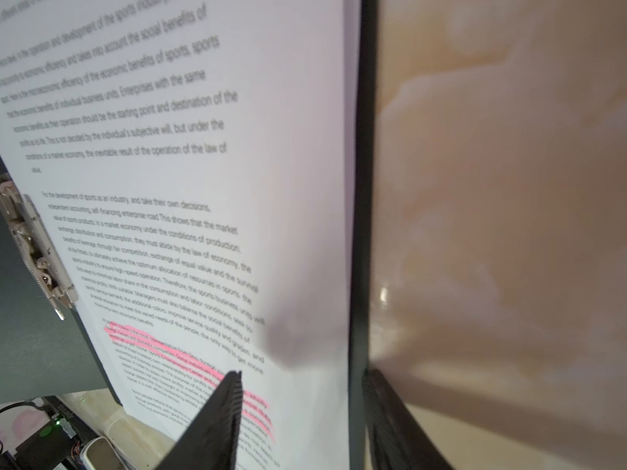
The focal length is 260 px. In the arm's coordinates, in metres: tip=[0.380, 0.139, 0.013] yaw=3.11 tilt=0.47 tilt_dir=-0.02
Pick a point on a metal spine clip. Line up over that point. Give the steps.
Metal spine clip: pixel (42, 260)
Going straight down, the gripper lands at: (308, 368)
Offset right in the image ≈ -0.183 m
Offset up in the image ≈ -0.002 m
Image right, in the arm's axes = (cos(yaw), sin(yaw)) = (cos(3.11), sin(3.11)) = (-1.000, 0.032)
Image up, in the arm's axes = (-sin(yaw), cos(yaw)) = (-0.032, -1.000)
Move = offset right × image right + offset up × image up = -0.183 × (-1.000, 0.032) + (-0.002) × (-0.032, -1.000) = (0.183, -0.004) m
Target = tip + move = (0.380, 0.139) + (0.183, -0.004) = (0.563, 0.135) m
Distance to move = √(0.183² + (-0.004)²) = 0.183 m
Lined up before the move (within 0.02 m)? 0.183 ≥ 0.02, so no
